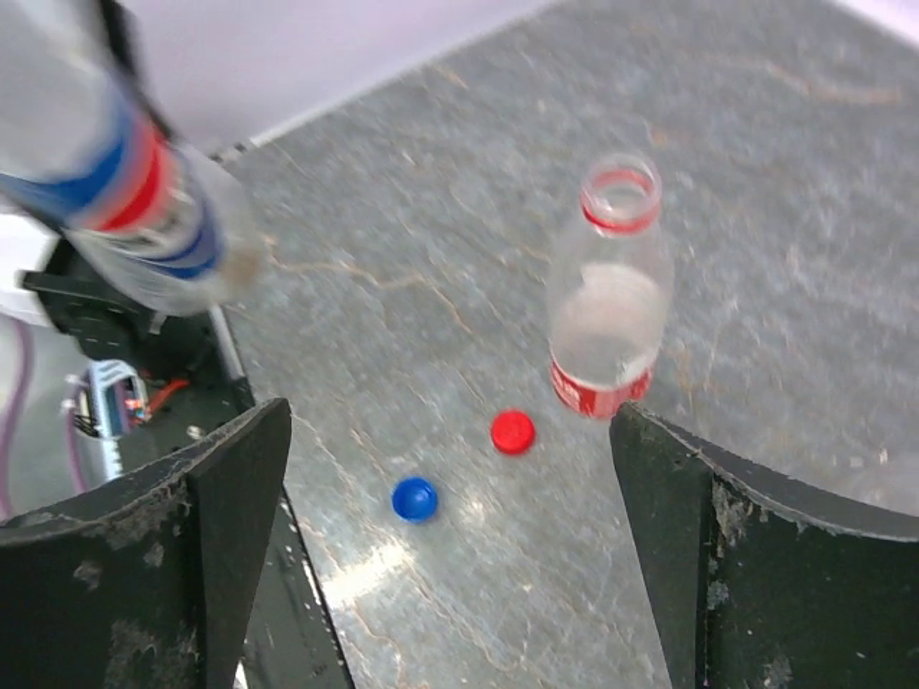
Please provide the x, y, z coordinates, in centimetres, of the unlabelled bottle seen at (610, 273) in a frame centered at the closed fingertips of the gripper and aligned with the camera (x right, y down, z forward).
(7.1, -5.0, 10.4)
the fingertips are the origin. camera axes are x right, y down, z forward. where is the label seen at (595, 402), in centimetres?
(8.6, 1.6, 19.1)
